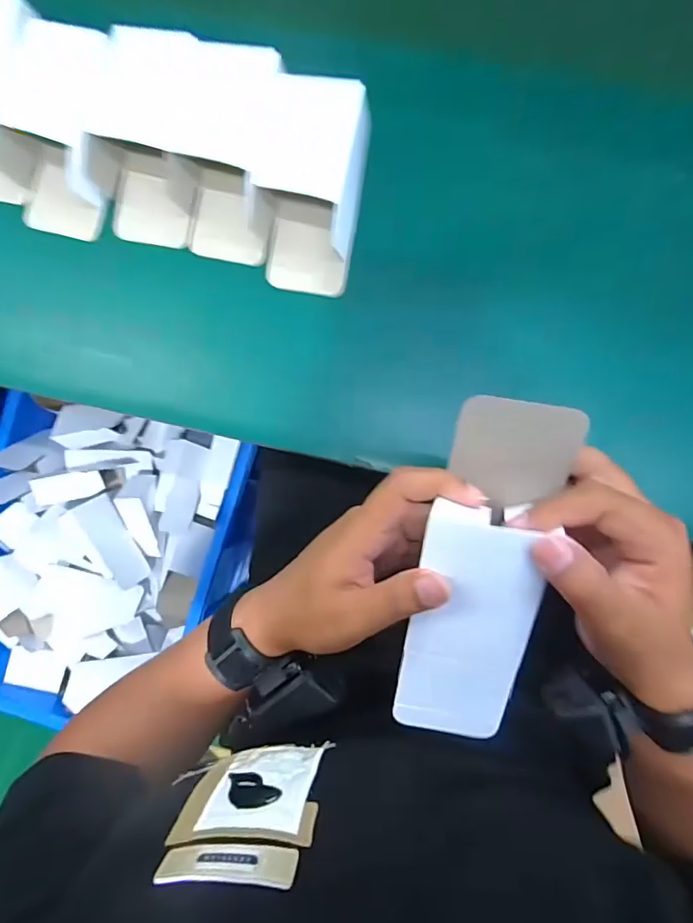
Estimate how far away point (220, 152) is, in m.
0.351
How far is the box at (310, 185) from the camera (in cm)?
37.3
